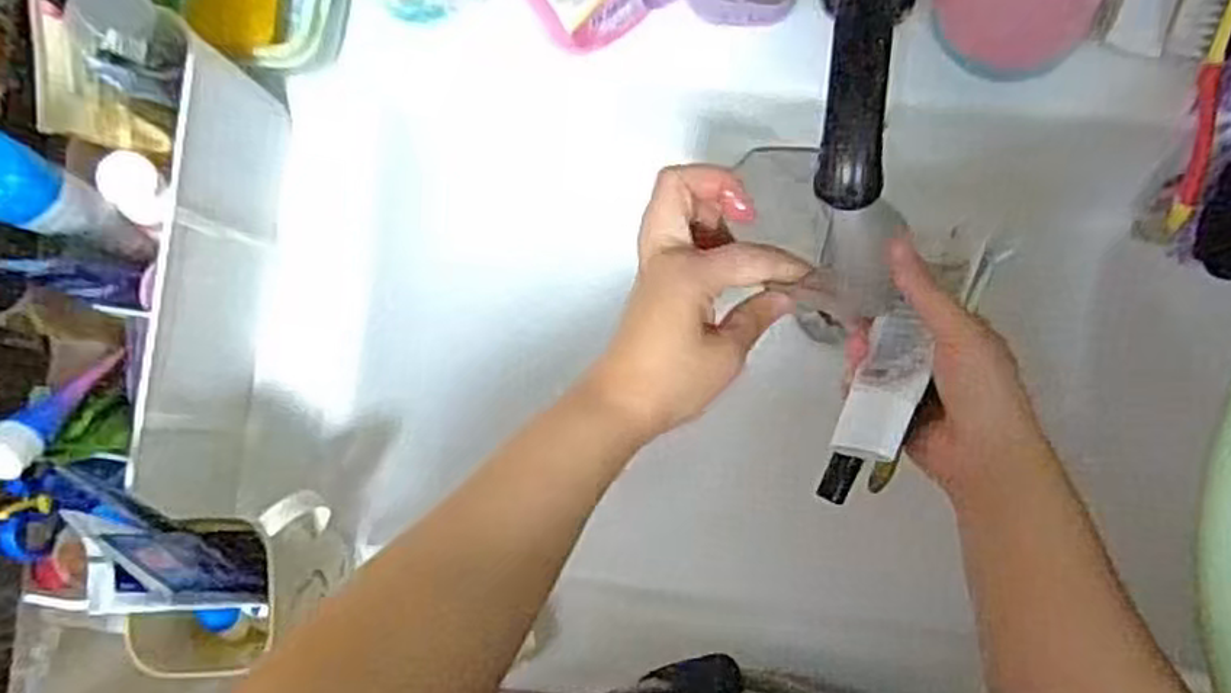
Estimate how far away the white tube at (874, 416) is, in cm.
52.3
